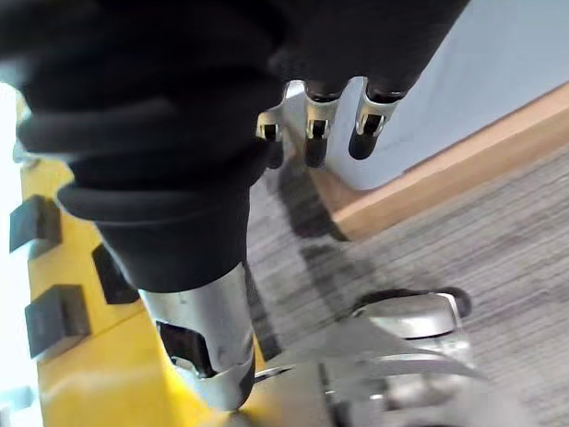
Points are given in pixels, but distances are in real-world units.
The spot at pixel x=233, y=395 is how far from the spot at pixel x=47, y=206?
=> I'd say 692 mm.
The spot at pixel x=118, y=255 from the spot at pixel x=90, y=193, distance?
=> Looks like 20 mm.
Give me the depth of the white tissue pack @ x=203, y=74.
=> I don't see the white tissue pack anywhere in the frame.
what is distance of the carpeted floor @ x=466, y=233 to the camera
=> About 534 mm.
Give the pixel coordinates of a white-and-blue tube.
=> I don't see any white-and-blue tube in this image.
